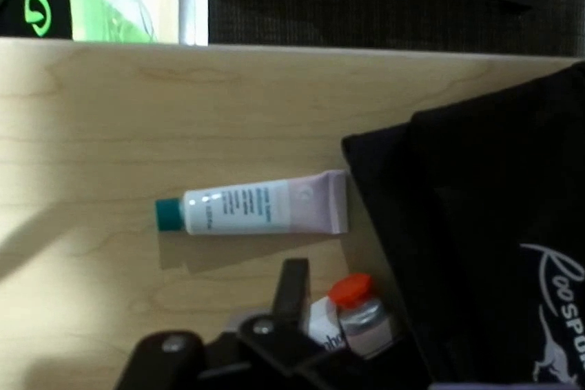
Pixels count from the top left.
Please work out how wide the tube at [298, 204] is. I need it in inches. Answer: 0.7 inches
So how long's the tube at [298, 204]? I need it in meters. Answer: 0.068 meters
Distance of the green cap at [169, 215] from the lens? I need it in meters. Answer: 0.172 meters
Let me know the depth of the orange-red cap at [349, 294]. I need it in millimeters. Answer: 187 millimeters
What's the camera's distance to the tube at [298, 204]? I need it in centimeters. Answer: 18.8 centimeters
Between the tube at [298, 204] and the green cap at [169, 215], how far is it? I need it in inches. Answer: 1.8 inches
